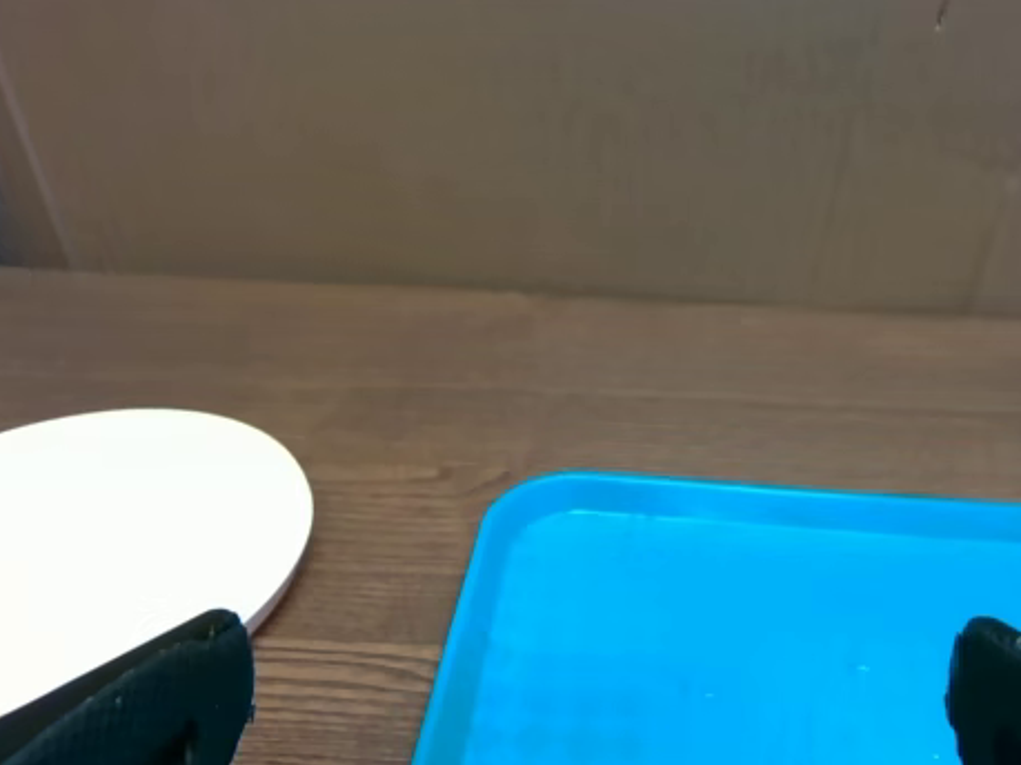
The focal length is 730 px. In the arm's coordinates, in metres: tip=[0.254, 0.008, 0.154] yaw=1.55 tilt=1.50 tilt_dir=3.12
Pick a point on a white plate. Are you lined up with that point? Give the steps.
White plate: at (92, 525)
Going straight down, the gripper lands: below the picture
Offset right in the picture: about -0.229 m
Offset up in the picture: about 0.192 m
Picture right, in the arm's axes = (cos(yaw), sin(yaw)) = (cos(1.55), sin(1.55)) = (0.021, 1.000)
Picture up, in the arm's axes = (-sin(yaw), cos(yaw)) = (-1.000, 0.021)
Move = offset right * picture right + offset up * picture up = -0.229 * (0.021, 1.000) + 0.192 * (-1.000, 0.021) = (-0.197, -0.225) m
Target = tip + move = (0.254, 0.008) + (-0.197, -0.225) = (0.057, -0.217) m
Length of the move = sqrt((-0.197)^2 + (-0.225)^2) = 0.299 m
Lined up (within 0.02 m)? 0.299 >= 0.02, so no
